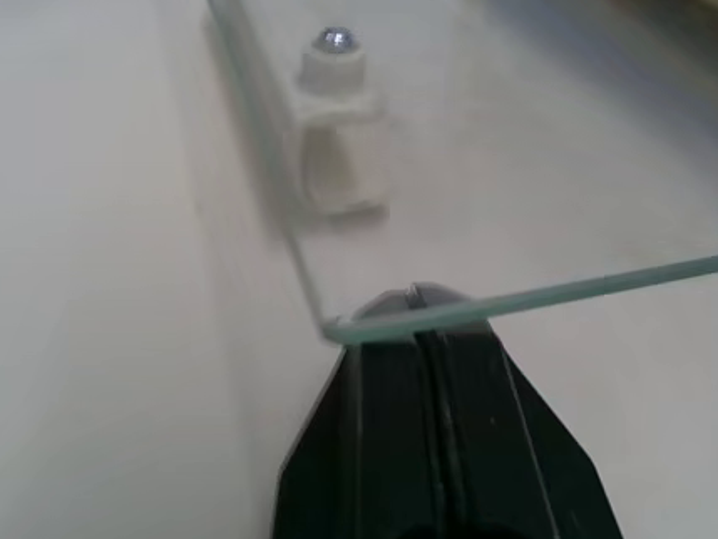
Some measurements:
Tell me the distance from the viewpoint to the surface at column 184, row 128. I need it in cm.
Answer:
17.3cm, roughly.
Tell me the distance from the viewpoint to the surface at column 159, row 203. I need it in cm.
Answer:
15.1cm, roughly.
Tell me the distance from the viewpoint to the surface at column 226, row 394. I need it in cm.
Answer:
11.4cm, roughly.
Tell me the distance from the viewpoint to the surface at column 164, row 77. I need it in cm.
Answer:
19.1cm, roughly.
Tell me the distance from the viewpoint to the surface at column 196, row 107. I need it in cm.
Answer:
18.0cm, roughly.
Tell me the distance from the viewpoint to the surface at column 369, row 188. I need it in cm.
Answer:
13.8cm, roughly.
